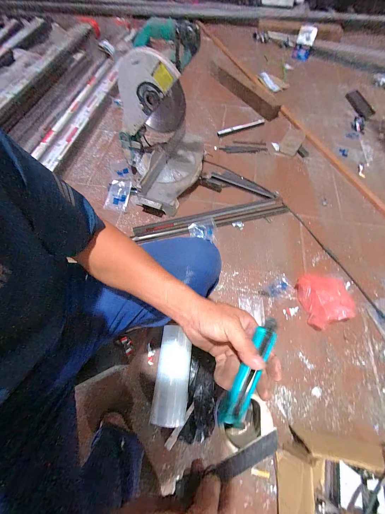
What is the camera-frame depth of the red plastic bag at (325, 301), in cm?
73.7
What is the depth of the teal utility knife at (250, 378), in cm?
27.6
